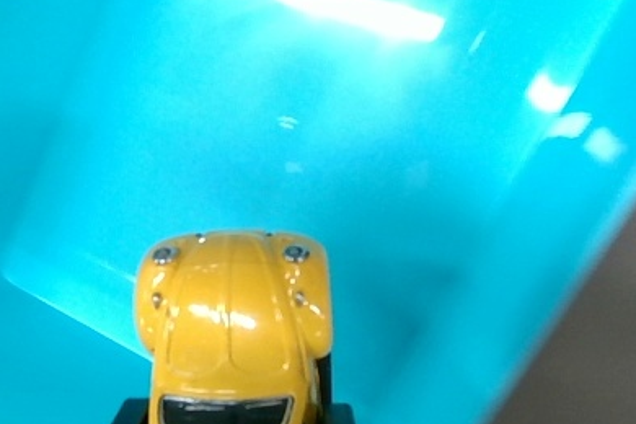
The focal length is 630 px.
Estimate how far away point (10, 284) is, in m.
0.355
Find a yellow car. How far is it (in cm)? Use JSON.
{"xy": [232, 304], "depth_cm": 14.7}
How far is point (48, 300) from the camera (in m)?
0.356
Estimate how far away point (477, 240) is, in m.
0.313
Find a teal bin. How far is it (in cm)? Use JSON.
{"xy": [421, 46], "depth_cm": 30.1}
